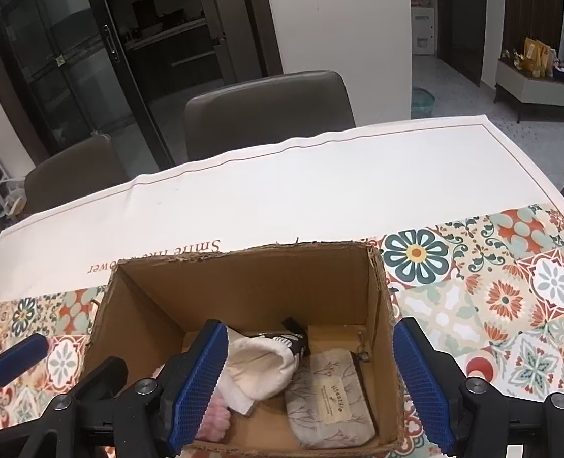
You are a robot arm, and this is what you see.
**Question:** Estimate how far from the lens the surface at (198, 411) is. (Unit: cm) No need to be exact. Leave out the unit.
**Answer:** 8

**Question:** Distance to the surface at (134, 295) exceeds distance to the surface at (107, 353) by how much? (Unit: cm) No need to be exact. Leave out the unit.
**Answer:** 6

**Question:** What's the depth of the surface at (459, 437) in this frame? (Unit: cm) No need to be exact. Leave out the unit.
**Answer:** 6

**Question:** Please determine whether the surface at (300, 10) is closer to the camera than the surface at (551, 154).
**Answer:** yes

**Question:** How far does the surface at (126, 131) lie from the point of view of this shot? (Unit: cm) No need to be exact. Leave out the unit.
**Answer:** 158

**Question:** What's the straight distance from the surface at (126, 131) over to the surface at (107, 353)? (Unit: cm) No need to be exact. Leave out the unit.
**Answer:** 168

**Question:** Determine the distance from the surface at (551, 154) to the surface at (459, 437). (Unit: cm) No need to be exact. Leave out the unit.
**Answer:** 233

